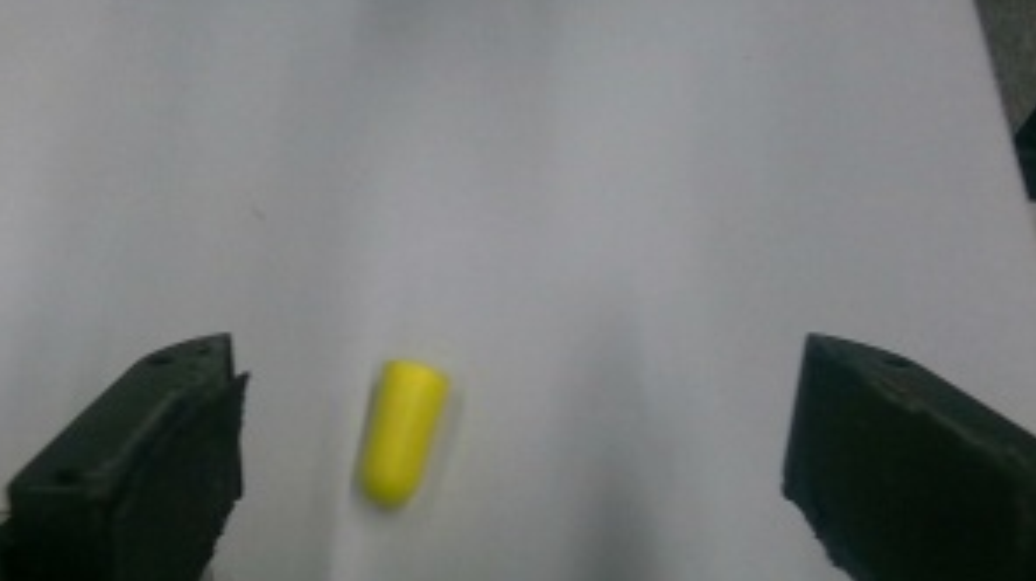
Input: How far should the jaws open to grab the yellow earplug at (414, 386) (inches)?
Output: 0.4 inches
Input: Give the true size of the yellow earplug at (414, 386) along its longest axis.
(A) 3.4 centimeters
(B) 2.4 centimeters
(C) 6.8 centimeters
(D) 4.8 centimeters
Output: (B)
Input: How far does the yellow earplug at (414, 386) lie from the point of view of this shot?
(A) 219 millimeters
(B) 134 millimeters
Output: (B)
